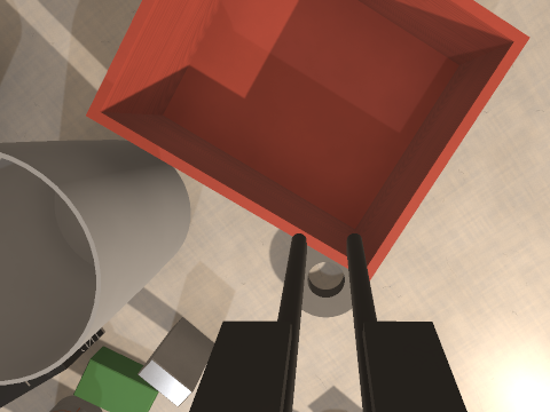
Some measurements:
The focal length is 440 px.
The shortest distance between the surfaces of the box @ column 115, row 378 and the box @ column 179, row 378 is 0.039 meters.
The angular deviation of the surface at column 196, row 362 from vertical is 0°.
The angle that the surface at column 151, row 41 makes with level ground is 90°.
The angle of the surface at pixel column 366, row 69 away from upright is 90°.
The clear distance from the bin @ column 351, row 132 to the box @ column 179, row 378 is 0.146 meters.
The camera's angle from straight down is 12°.
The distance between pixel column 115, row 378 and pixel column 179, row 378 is 0.093 meters.
